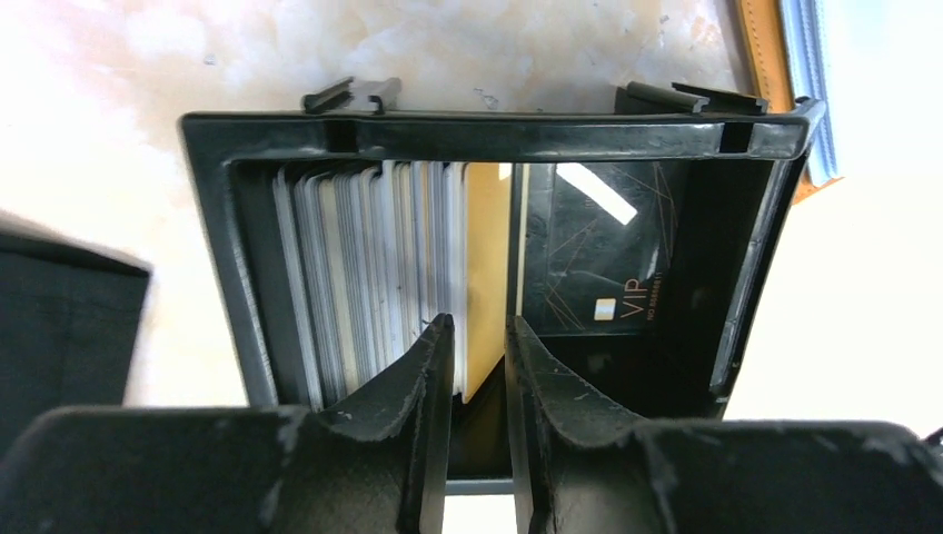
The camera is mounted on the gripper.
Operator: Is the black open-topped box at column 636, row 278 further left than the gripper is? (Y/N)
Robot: N
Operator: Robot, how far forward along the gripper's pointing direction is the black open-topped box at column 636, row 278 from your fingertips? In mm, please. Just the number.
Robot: 52
